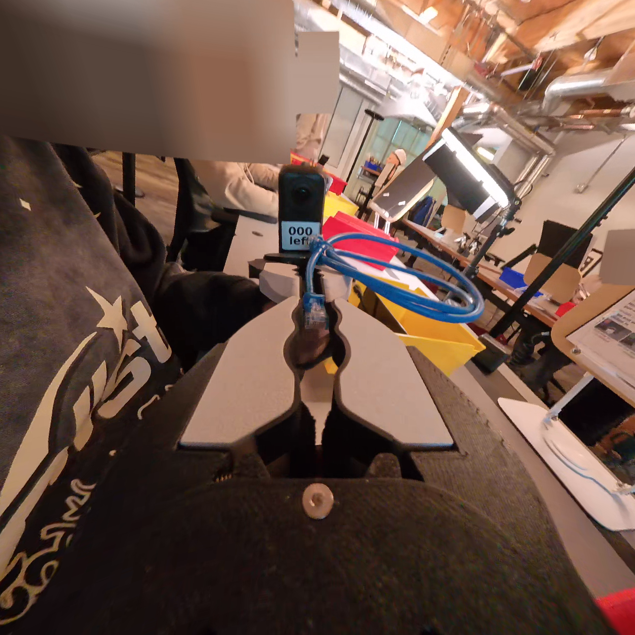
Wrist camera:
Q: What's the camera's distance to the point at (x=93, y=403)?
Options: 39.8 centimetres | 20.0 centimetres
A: 20.0 centimetres
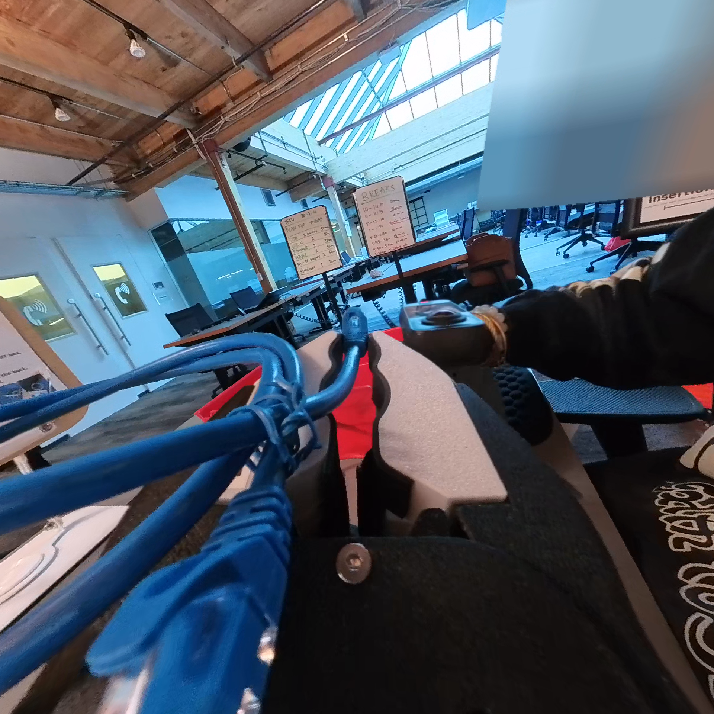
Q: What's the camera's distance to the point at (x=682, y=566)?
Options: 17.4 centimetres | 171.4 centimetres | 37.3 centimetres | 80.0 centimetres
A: 17.4 centimetres
